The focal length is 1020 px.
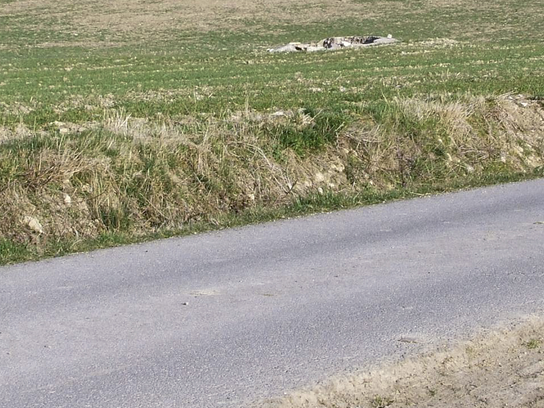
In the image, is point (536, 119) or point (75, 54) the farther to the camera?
point (75, 54)

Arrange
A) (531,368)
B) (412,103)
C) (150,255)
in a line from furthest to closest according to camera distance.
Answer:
(412,103) → (150,255) → (531,368)

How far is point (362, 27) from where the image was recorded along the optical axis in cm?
3788

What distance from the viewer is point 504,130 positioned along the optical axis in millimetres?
12474

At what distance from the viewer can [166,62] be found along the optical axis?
88.6 feet

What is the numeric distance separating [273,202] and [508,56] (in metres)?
16.9

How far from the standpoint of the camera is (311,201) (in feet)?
33.5

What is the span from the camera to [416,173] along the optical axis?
11401mm

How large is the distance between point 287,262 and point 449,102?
5700mm

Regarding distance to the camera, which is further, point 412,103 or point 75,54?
point 75,54

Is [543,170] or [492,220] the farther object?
[543,170]

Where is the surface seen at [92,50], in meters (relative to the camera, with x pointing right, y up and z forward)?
(-5.77, 4.97, 33.20)

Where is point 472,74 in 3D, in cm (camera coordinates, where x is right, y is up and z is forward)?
(414, 267, 2082)

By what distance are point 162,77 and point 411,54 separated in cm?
814

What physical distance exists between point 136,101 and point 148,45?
56.8ft

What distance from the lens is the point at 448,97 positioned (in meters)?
13.5

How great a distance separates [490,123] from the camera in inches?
489

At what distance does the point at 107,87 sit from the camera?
20568 mm

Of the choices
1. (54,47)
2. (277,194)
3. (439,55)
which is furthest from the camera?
(54,47)

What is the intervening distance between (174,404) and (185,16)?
37.1 meters

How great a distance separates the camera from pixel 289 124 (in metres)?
11.6

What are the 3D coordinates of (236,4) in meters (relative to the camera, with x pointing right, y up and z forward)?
(-1.55, 8.58, 43.87)

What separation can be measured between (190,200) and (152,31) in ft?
94.4
